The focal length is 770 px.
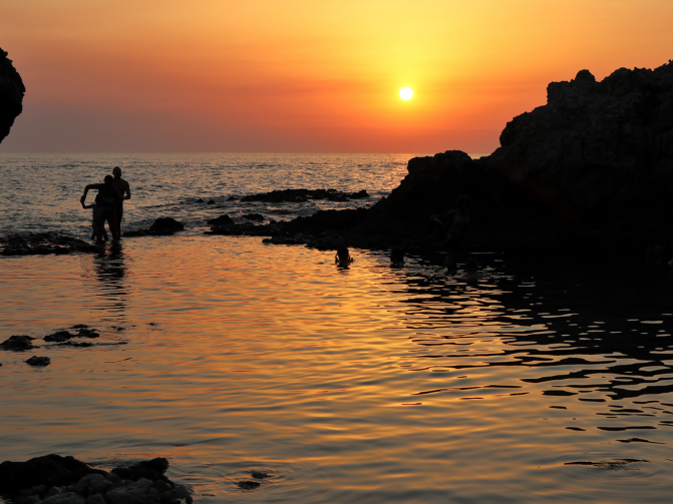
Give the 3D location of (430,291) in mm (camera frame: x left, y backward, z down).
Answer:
(-2156, -17598, 894)

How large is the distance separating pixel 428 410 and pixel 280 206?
49101 mm

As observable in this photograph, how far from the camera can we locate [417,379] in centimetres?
951

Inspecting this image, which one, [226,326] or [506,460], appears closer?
[506,460]

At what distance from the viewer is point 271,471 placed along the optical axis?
646 cm

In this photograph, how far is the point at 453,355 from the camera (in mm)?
10871

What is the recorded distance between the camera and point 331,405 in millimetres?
8384

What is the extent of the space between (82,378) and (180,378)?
119 centimetres

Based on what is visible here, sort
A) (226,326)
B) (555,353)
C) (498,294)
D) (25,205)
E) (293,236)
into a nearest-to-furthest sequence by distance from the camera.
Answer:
1. (555,353)
2. (226,326)
3. (498,294)
4. (293,236)
5. (25,205)

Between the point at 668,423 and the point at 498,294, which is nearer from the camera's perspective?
the point at 668,423

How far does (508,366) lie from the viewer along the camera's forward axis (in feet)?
33.5

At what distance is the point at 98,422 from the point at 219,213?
4128cm

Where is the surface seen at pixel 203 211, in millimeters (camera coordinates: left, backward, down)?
(8730, -51120, -2630)

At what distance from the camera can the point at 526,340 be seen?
12.0 metres

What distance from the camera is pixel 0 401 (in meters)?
8.66

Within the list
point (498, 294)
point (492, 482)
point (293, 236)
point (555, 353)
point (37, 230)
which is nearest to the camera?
point (492, 482)

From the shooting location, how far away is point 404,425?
7.64 m

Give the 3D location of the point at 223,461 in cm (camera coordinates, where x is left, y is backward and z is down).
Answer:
(98, -672, 181)

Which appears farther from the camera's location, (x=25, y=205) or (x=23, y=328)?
(x=25, y=205)

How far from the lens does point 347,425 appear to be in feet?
25.2

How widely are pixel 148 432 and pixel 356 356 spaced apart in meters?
3.92

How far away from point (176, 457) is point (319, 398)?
7.35 ft

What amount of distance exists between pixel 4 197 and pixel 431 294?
56594 mm
